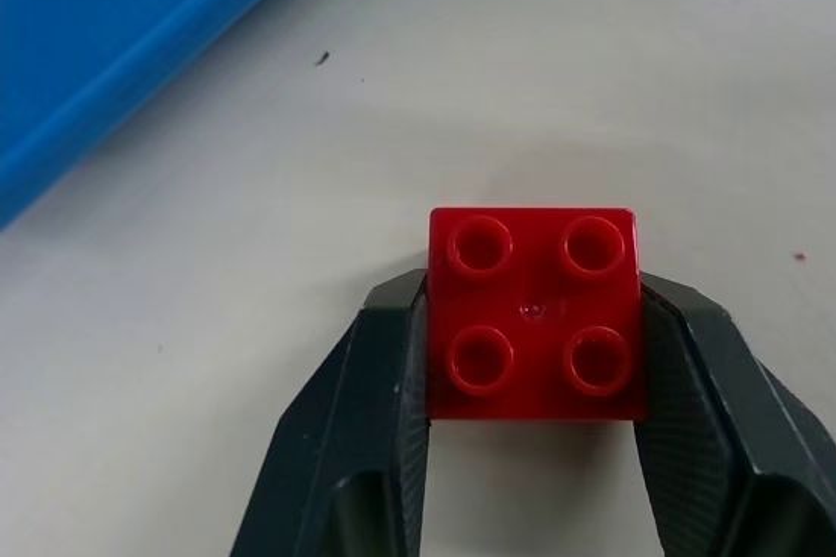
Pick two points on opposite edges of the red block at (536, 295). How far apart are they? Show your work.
Physical size ~ 3.2 cm
Edge pixels: (536, 208), (536, 418)
Apparent size = 418 - 208 = 210 px
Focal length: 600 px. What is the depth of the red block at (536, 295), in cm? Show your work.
Distance from the camera = focal length * physical size / apparent size = 600 * 3.2 / 210 = 9.1 cm
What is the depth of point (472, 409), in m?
0.09
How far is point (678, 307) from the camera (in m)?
0.08
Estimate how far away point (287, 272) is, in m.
0.12
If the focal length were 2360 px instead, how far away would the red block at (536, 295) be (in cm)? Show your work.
Distance from the camera = focal length * physical size / apparent size = 2360 * 3.2 / 210 = 36.0 cm
